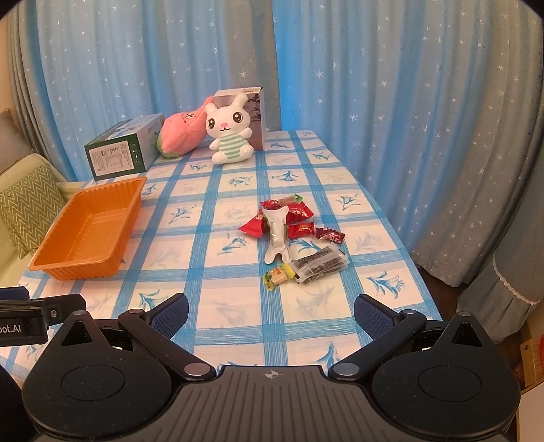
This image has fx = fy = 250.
Q: Give the 3D distance separating the point at [72, 138] and the checked table @ [238, 326]. I need it in centimeters. Leave out the unit.
A: 147.8
Q: Can you tell how far the point at [219, 47] is from the camera, in centimeters? Leave out the unit.
A: 73.7
Q: Estimate depth: the point at [283, 168]. I need it in centimeters. Leave out the unit.
A: 63.6
